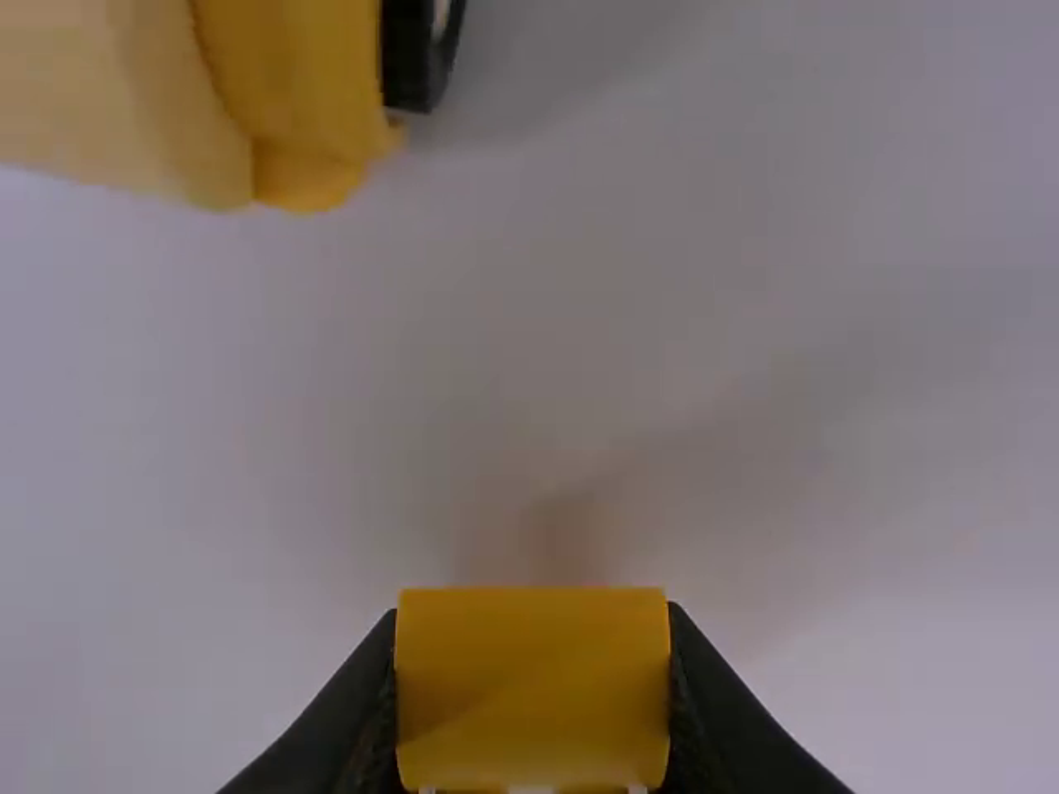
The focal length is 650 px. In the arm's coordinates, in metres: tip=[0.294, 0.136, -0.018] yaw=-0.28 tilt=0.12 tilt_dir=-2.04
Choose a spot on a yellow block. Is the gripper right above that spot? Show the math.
Yellow block: at (533, 679)
Going straight down, the gripper lands at: (538, 542)
Error right in the picture ≈ 0.000 m
Error up in the picture ≈ 0.016 m, ignoring height (the point only appears below the landing spot because of the viewpoint)
Picture right, in the arm's axes = (cos(yaw), sin(yaw)) = (cos(-0.28), sin(-0.28)) = (0.961, -0.276)
Picture up, in the arm's axes = (-sin(yaw), cos(yaw)) = (0.276, 0.961)
Move = error right × picture right + error up × picture up = 0.000 × (0.961, -0.276) + 0.016 × (0.276, 0.961) = (0.004, 0.015) m
Target = tip + move = (0.294, 0.136) + (0.004, 0.015) = (0.298, 0.151) m
Length of the move = √(0.004² + 0.015²) = 0.016 m
Lined up (within 0.02 m)? 0.016 < 0.02, so yes
